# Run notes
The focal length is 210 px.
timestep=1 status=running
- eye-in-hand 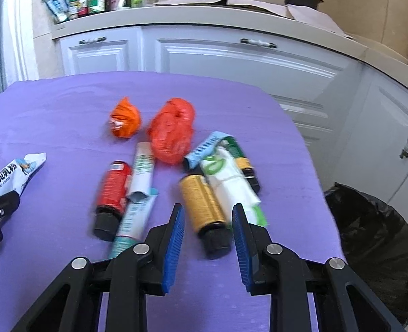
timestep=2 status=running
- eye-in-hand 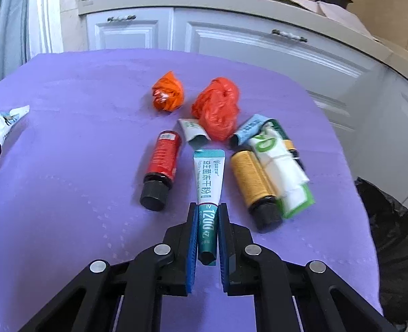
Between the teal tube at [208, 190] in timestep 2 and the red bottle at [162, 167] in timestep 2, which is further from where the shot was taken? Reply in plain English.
My answer is the red bottle.
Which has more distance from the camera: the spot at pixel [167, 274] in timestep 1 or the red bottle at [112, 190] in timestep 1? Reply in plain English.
the red bottle at [112, 190] in timestep 1
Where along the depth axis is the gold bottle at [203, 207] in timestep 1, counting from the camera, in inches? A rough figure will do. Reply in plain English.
Its depth is about 6 inches.
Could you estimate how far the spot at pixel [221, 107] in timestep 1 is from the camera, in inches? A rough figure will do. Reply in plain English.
It's roughly 13 inches from the lens.
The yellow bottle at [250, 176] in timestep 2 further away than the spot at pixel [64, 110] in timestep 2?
no
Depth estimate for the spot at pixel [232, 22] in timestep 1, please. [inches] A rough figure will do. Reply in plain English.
Around 21 inches.
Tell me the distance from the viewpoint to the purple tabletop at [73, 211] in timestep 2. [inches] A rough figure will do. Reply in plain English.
That's 6 inches.
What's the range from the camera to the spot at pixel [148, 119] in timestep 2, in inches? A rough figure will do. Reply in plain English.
Roughly 9 inches.
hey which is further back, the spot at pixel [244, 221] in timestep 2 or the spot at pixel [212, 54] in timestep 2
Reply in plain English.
The spot at pixel [212, 54] in timestep 2 lies farther out.
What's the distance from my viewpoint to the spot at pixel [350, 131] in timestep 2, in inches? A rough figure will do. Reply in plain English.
About 28 inches from the camera.
